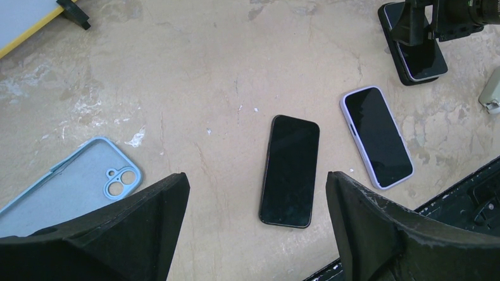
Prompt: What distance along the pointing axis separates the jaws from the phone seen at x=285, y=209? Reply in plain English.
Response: 81 millimeters ahead.

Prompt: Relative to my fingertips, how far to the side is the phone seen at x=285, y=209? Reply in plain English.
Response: From here, 25 millimeters to the right.

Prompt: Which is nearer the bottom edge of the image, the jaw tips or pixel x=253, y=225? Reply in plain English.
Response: Pixel x=253, y=225 is closer to the bottom edge than the jaw tips.

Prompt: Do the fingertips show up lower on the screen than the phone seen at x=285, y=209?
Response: No.

